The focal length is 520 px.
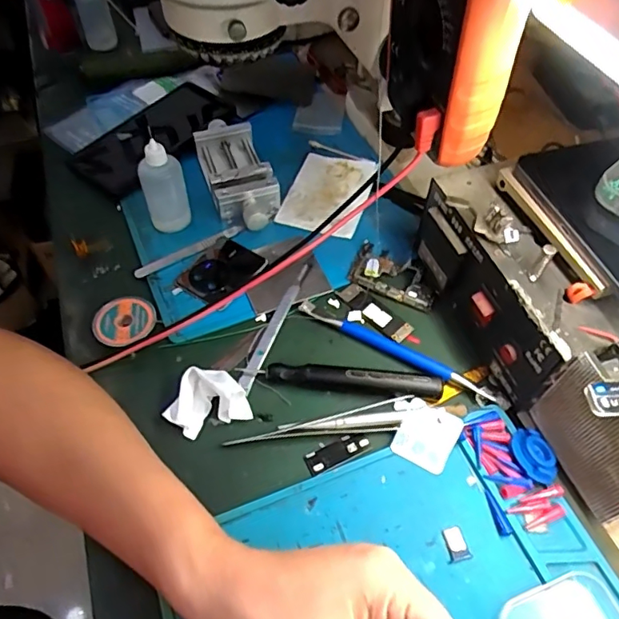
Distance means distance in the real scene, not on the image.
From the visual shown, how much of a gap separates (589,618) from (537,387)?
0.13m

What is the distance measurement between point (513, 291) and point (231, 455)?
21.1cm

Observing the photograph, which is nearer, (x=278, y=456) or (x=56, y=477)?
(x=56, y=477)

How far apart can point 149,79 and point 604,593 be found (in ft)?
2.06

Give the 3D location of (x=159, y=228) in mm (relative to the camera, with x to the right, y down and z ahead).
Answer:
(-131, -71, 458)

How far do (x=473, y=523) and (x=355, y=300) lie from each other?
7.30 inches

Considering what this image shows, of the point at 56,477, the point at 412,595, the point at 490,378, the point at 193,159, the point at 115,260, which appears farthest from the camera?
the point at 193,159

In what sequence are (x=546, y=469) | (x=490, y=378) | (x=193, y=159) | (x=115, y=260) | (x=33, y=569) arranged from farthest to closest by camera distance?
(x=33, y=569) → (x=193, y=159) → (x=115, y=260) → (x=490, y=378) → (x=546, y=469)

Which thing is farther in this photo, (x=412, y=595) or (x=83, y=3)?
(x=83, y=3)

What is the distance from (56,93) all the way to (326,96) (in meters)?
0.30

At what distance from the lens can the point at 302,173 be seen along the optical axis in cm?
50.3

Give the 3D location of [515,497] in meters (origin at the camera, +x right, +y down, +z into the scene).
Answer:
(0.129, 0.118, 0.327)

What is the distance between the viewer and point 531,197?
0.35 m

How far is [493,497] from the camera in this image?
13.07 inches

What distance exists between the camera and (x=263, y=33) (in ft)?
1.19

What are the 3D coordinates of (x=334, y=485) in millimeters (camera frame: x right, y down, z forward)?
(16, 113, 336)

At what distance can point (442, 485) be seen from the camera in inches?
13.30

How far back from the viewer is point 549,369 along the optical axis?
31.7 cm

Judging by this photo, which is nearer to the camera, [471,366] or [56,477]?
[56,477]

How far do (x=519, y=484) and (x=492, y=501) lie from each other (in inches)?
0.80

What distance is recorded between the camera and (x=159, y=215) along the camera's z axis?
0.44 metres

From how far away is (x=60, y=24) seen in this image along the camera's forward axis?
0.62 meters

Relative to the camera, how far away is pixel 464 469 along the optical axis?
342mm
